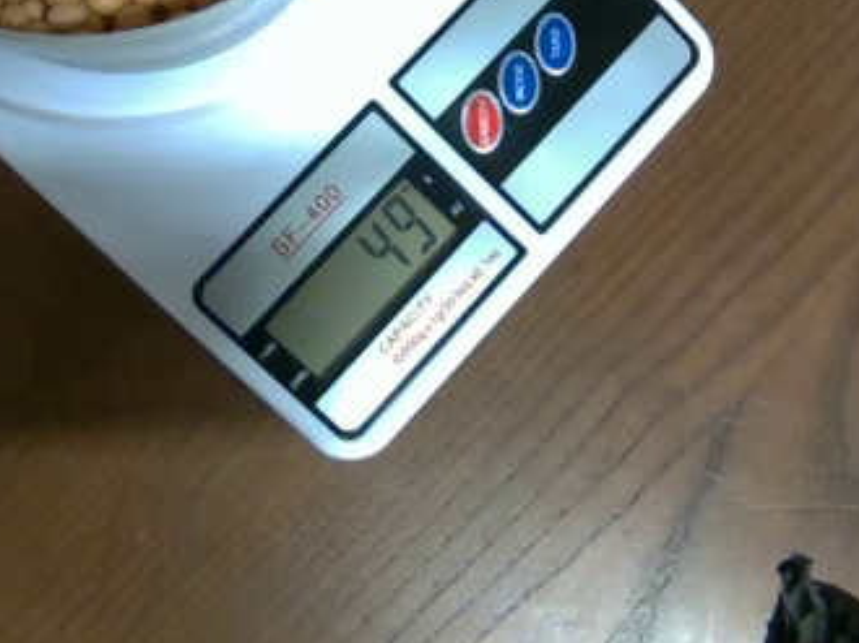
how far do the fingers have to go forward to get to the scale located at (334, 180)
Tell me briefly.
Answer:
The axial distance from the jaws to the scale located at (334, 180) is 5.3 inches.
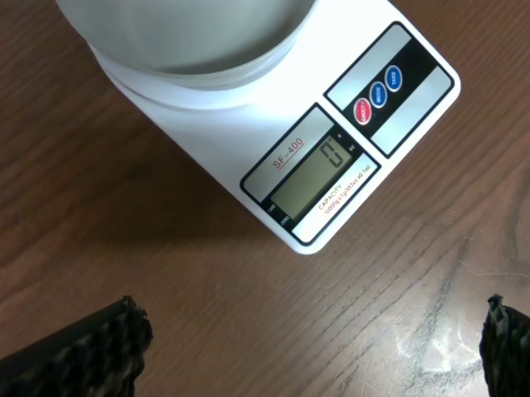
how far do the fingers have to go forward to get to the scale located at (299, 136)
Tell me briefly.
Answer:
The axial distance from the jaws to the scale located at (299, 136) is 5.4 inches.
